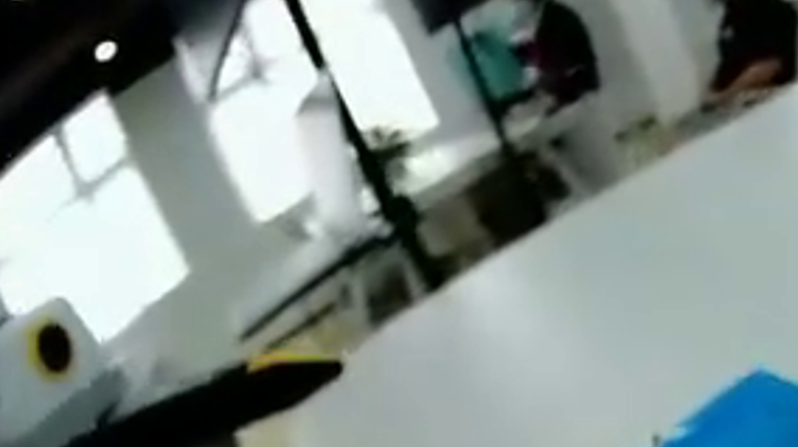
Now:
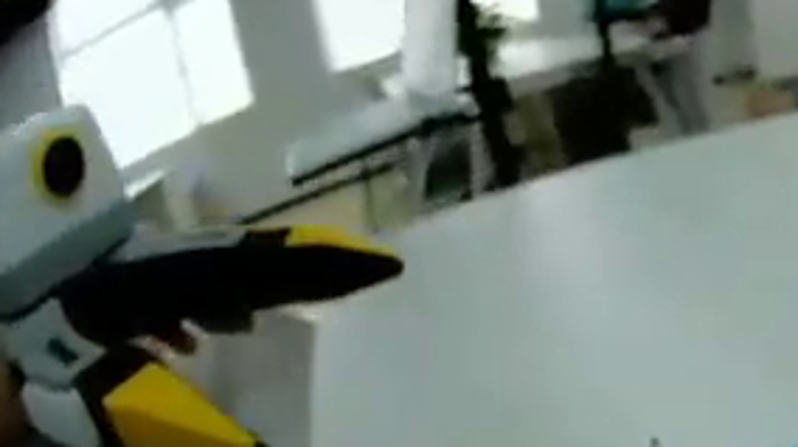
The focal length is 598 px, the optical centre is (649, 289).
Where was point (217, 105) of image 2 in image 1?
[156, 283]
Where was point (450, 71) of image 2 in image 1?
[356, 201]
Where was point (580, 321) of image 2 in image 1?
[511, 387]
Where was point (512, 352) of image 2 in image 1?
[460, 428]
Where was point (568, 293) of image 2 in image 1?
[499, 366]
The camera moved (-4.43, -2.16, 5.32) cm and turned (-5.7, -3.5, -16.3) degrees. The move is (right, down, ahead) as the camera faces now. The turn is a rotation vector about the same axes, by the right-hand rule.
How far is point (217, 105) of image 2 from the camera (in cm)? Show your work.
Same point in image 1: (156, 283)
Lens distortion: too large to triangulate
Estimated depth ≈ 312.5 cm
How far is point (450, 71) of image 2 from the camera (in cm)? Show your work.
Same point in image 1: (356, 201)
Lens distortion: too large to triangulate
Estimated depth ≈ 70.4 cm
